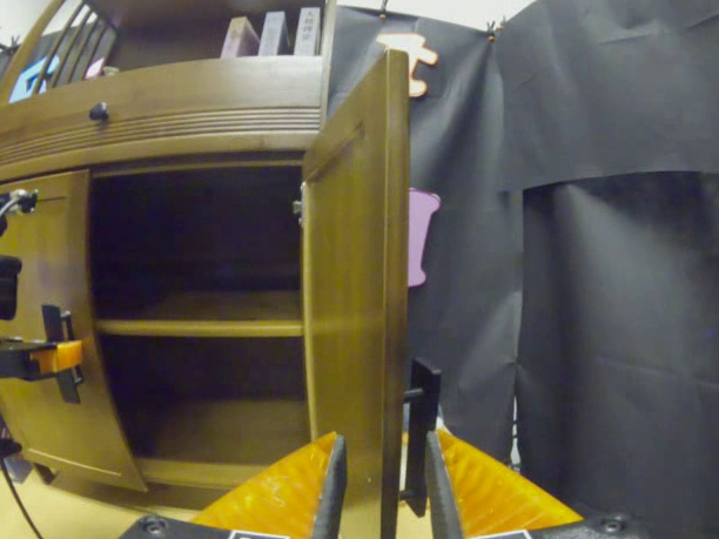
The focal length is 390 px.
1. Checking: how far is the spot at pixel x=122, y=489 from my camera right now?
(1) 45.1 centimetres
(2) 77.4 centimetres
(1) 45.1 centimetres
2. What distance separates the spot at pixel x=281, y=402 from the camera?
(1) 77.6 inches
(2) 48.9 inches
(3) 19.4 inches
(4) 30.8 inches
(4) 30.8 inches
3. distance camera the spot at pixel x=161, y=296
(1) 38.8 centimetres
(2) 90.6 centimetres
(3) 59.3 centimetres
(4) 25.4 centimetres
(3) 59.3 centimetres
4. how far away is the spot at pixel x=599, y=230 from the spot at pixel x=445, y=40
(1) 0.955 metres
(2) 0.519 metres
(1) 0.955 metres
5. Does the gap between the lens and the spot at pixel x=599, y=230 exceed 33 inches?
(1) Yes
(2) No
(2) No
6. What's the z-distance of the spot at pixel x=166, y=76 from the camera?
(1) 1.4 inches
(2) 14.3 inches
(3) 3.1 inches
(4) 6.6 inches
(2) 14.3 inches
